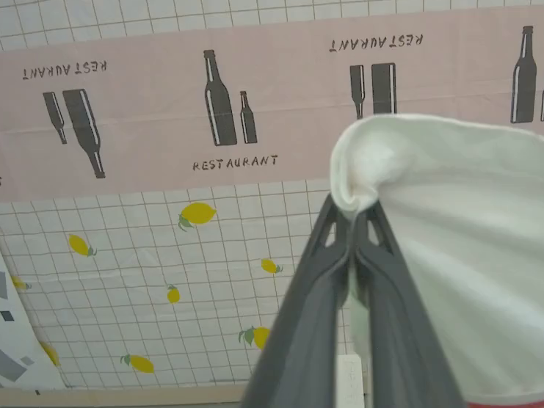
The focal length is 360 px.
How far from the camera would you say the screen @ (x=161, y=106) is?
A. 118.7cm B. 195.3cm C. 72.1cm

C

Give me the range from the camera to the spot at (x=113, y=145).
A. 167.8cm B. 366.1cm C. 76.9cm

C

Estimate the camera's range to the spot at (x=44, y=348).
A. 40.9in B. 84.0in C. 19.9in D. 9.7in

A

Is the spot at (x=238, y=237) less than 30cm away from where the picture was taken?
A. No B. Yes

A

